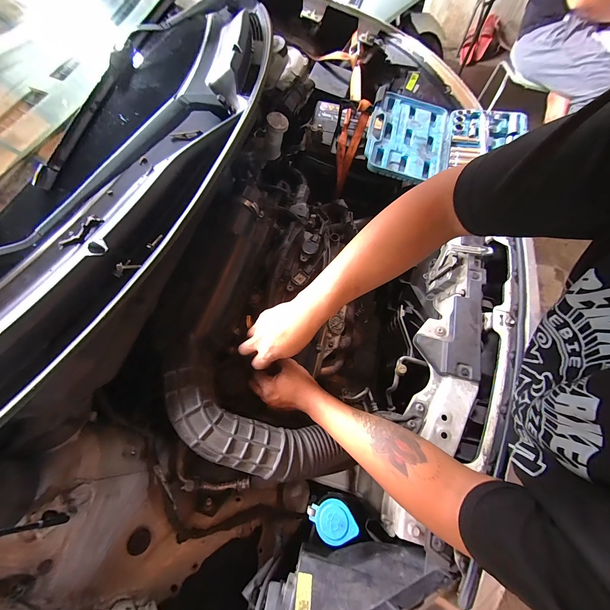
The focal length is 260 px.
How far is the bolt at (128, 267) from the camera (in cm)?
36.3
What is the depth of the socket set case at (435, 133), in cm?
65.1
